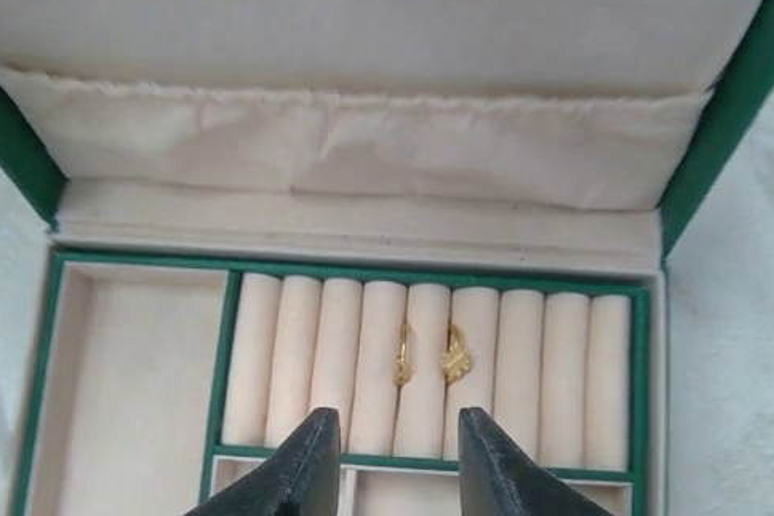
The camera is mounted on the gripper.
Q1. Which direction, left or right, would the lid travel in this view if relocated to the gripper's other side?
A1. left

Q2. In a left-right flipped copy of this image, is the gripper to the right or left of the lid?
A2. right

